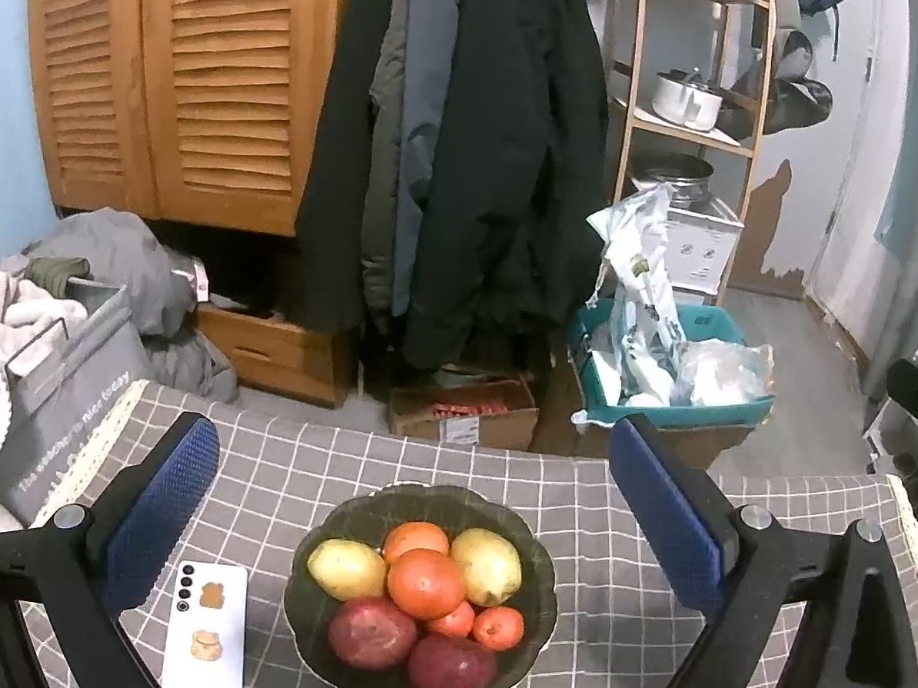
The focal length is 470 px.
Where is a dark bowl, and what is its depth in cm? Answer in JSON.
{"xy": [365, 518], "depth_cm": 43.4}
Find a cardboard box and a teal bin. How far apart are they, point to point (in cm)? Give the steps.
Cardboard box: at (412, 417), depth ≈ 87.3 cm
Teal bin: at (703, 320), depth ≈ 82.5 cm
Gap in the image plane ≈ 61.7 cm
Depth gap = 87.3 − 82.5 = 4.8 cm
Straight-line distance = √(gap in the image plane² + depth gap²) = √(61.7² + 4.8²) = 61.9 cm
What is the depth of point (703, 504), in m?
0.068
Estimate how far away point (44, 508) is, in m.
0.360
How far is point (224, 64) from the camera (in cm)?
68.6
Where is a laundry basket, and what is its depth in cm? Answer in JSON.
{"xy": [66, 397], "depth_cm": 44.0}
